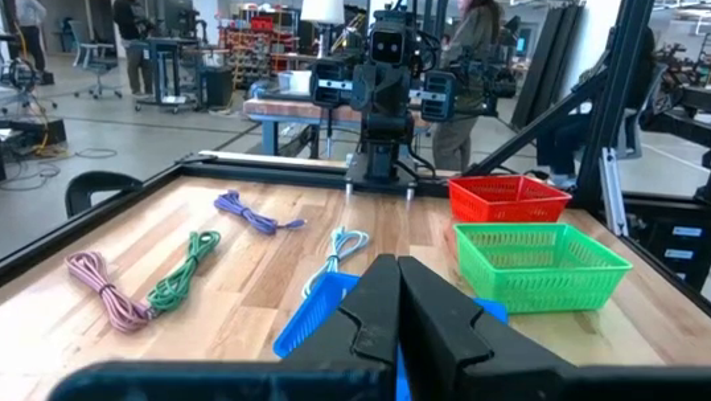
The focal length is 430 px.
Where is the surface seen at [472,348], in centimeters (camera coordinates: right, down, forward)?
(1.7, 2.2, 6.2)

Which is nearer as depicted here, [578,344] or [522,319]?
[578,344]

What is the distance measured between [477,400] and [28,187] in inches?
166.55

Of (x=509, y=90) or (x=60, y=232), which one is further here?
(x=509, y=90)

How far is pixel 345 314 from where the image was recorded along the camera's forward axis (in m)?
0.07

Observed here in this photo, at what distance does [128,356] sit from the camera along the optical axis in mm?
349

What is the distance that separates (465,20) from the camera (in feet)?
7.60

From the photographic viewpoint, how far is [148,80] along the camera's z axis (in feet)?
16.20

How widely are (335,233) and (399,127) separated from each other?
25.2 centimetres

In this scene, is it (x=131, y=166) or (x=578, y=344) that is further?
(x=131, y=166)

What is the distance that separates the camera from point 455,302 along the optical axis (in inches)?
3.06

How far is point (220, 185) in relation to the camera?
30.53 inches

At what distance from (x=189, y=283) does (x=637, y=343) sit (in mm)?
448

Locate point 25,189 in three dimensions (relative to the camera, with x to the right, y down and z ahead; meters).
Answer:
(-2.562, -0.082, 3.320)

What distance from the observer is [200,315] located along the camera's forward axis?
40.5cm

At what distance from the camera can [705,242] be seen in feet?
2.39

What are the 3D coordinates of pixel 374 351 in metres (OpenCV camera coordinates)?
(0.003, 0.022, 0.061)

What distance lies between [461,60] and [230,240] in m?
1.96

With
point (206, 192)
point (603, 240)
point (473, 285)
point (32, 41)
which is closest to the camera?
point (473, 285)

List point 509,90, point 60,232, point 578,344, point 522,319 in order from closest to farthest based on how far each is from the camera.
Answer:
point 578,344 → point 522,319 → point 60,232 → point 509,90

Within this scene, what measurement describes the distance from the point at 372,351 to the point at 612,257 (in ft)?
1.53

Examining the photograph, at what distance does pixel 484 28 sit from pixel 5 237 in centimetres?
304.5

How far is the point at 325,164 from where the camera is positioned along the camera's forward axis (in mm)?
926
